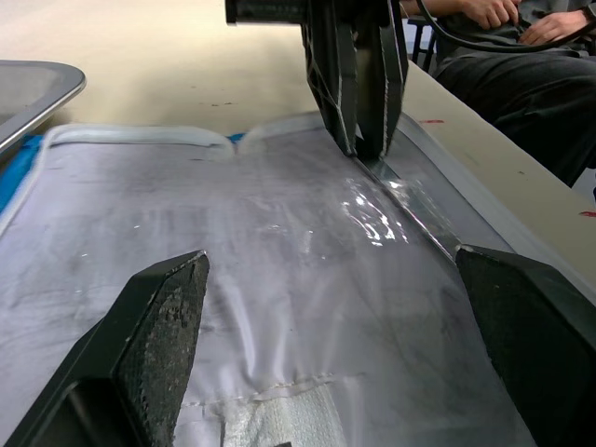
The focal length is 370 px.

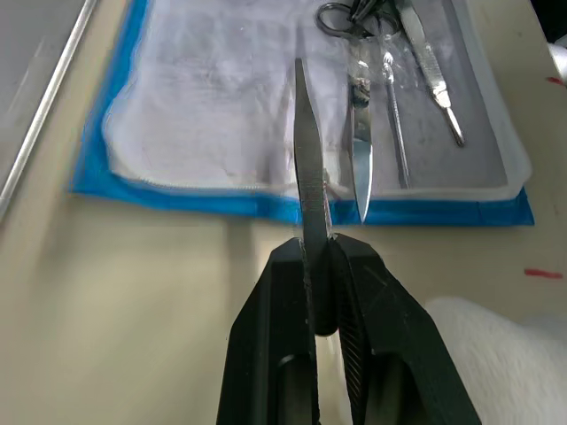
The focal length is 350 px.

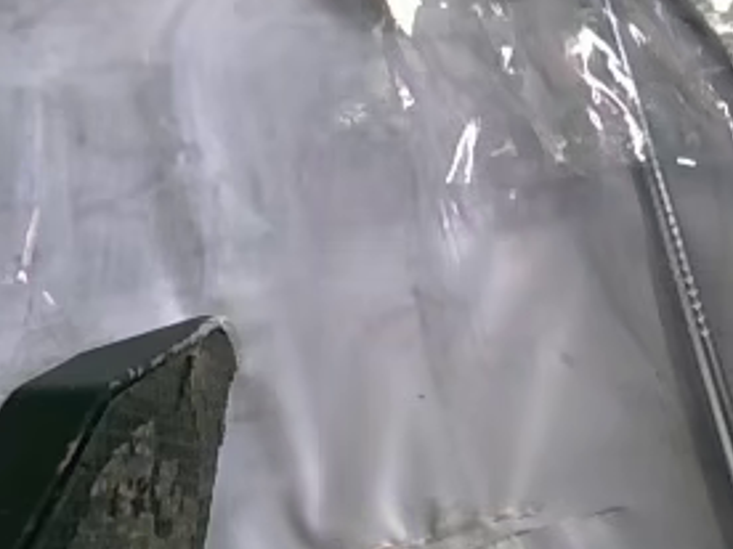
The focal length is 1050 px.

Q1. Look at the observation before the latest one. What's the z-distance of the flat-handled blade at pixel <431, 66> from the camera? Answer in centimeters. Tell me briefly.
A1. I'd estimate 17.8 cm.

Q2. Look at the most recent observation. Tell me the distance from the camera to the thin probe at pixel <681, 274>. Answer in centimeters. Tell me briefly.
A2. 11.1 cm or so.

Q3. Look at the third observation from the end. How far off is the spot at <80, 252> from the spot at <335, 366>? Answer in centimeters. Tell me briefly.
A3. My estimate is 8.6 cm.

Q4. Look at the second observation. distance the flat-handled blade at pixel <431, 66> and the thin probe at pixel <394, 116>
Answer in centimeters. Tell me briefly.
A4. Around 4.0 cm, point to point.

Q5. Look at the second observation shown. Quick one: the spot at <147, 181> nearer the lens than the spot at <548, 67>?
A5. Yes.

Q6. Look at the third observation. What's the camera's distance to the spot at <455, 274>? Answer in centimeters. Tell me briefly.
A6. It's roughly 11.3 cm from the lens.

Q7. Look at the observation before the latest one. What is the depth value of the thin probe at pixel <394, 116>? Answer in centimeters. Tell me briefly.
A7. Estimated at 16.4 cm.

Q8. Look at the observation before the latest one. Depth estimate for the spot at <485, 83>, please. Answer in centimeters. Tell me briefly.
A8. The camera is 17.6 cm from the spot at <485, 83>.

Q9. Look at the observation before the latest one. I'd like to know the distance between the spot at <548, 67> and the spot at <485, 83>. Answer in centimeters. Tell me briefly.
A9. Straight line: 4.7 cm.

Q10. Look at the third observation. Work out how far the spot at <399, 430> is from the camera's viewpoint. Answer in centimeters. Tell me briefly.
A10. 10.2 cm.

